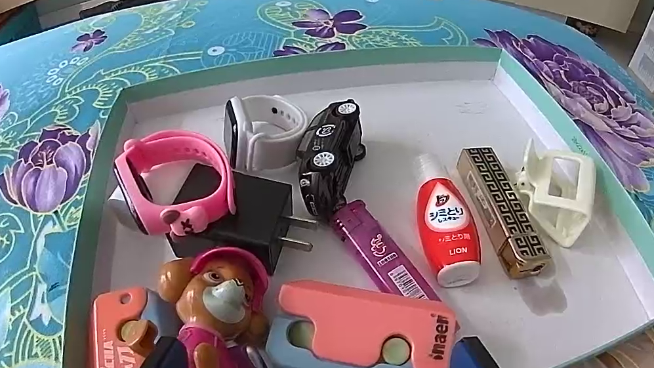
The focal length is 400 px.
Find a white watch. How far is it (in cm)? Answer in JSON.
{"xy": [254, 150], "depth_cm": 20.4}
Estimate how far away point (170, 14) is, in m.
0.357
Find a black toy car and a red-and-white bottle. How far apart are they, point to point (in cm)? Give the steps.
Black toy car: pixel (330, 147), depth: about 19.5 cm
Red-and-white bottle: pixel (447, 227), depth: about 18.0 cm
Gap in the image plane: about 6.7 cm
Depth gap = 19.5 - 18.0 = 1.5 cm
Distance = sqrt(gap in the image plane^2 + depth gap^2) = sqrt(6.7^2 + 1.5^2) = 6.9 cm
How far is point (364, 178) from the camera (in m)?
0.226
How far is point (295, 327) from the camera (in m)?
0.156
